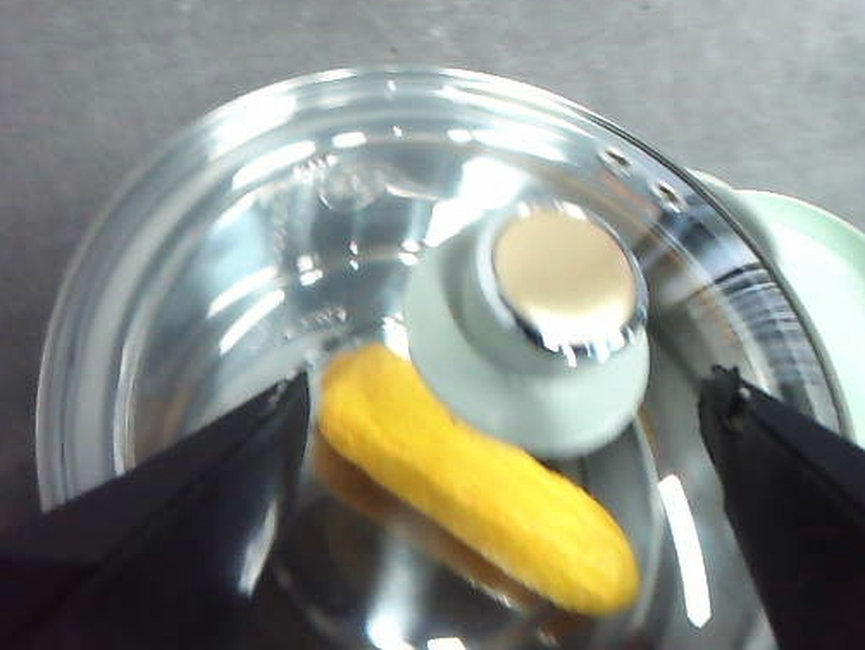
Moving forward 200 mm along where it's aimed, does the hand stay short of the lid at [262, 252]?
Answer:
no
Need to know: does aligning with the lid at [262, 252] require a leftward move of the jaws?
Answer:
yes
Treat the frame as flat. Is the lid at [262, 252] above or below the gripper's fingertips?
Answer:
above
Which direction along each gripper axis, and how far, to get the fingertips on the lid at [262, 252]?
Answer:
86 mm left, 30 mm down, 143 mm forward
